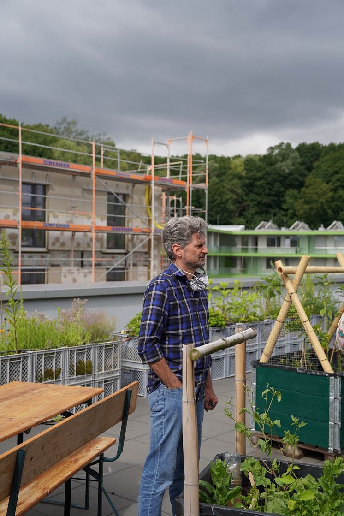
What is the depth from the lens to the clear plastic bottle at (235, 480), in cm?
291.0
